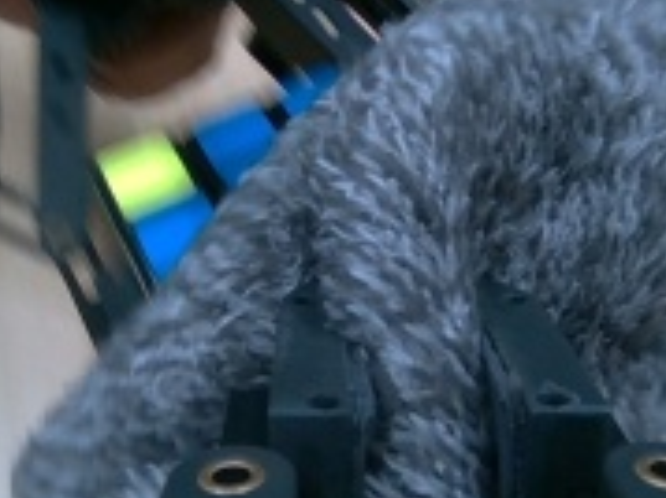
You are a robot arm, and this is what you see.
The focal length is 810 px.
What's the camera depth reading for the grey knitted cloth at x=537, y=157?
about 9.0 centimeters
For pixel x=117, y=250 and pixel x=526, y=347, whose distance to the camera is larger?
pixel x=117, y=250
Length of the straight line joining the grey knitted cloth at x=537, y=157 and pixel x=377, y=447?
about 3.6 centimeters
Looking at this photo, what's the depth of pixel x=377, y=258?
about 8.4 centimeters
